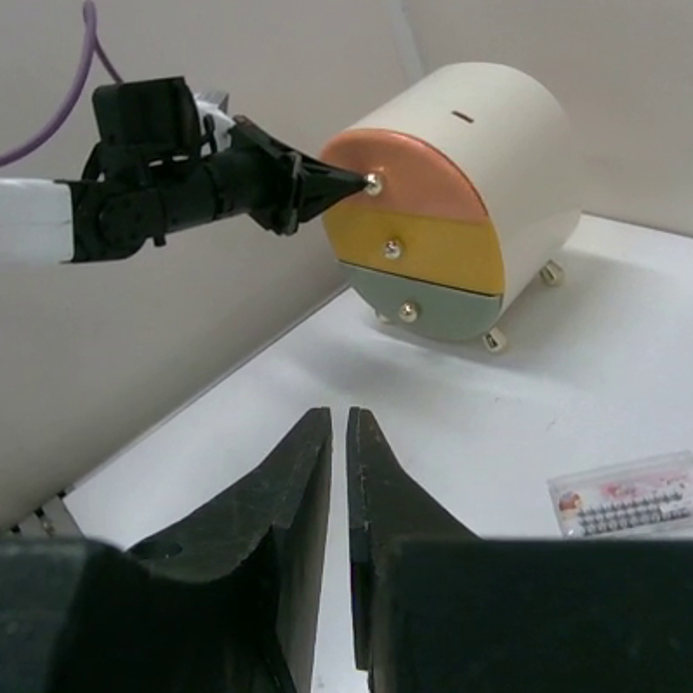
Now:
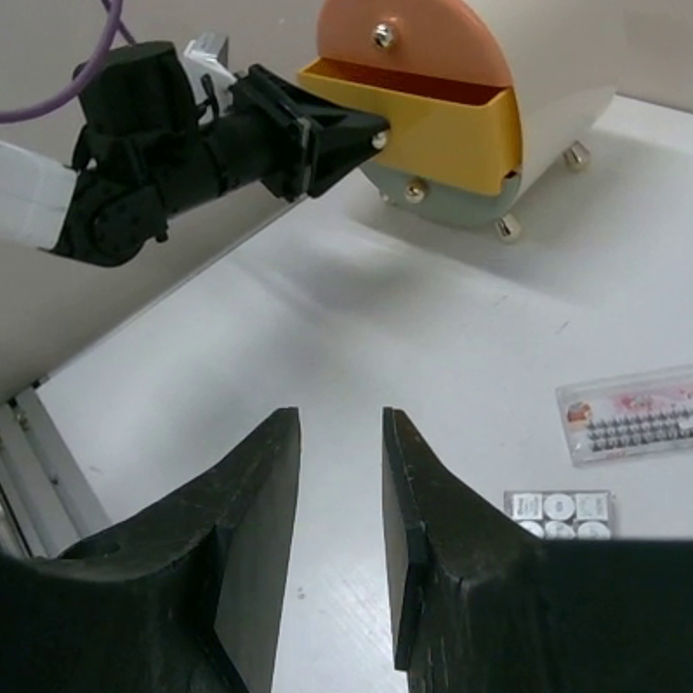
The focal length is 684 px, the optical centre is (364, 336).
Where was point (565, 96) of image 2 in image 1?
[536, 223]
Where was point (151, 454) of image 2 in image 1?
hidden
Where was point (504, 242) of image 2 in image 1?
[492, 353]
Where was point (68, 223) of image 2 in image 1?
moved
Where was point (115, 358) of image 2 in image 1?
[137, 471]
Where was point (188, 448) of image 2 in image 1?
hidden
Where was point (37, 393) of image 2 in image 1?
[63, 502]
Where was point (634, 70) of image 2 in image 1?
[599, 195]
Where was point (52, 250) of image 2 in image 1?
moved
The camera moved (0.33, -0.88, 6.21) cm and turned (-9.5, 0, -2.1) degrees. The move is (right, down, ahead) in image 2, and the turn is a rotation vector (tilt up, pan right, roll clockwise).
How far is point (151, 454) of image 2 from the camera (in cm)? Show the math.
Same point in image 1: hidden, so can't triangulate
Depth by eye ≈ 60.2 cm
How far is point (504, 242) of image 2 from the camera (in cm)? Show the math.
Same point in image 1: (492, 353)
Lens distortion: small
With the camera's turn undone = (492, 353) rotated by (9.5, 0, 2.1) degrees = (495, 244)
Parallax in x = 495 - 504 = -9 px, too small to triangulate
Depth by eye ≈ 66.2 cm
